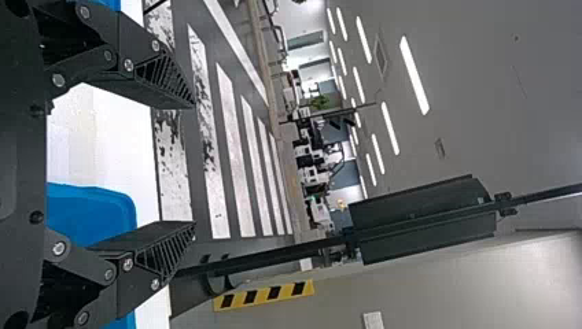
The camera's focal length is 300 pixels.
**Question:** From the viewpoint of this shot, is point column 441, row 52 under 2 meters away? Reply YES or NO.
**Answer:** NO

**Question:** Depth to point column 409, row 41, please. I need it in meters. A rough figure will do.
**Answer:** About 4.47 meters.

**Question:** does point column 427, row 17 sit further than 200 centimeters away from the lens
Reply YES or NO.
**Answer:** YES

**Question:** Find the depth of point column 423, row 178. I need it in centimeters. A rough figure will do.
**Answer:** The depth is 529 centimeters.

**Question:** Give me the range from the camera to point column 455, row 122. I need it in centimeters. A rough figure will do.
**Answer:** About 361 centimeters from the camera.

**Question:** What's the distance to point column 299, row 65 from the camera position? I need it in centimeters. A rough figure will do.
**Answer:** The camera is 879 centimeters from point column 299, row 65.

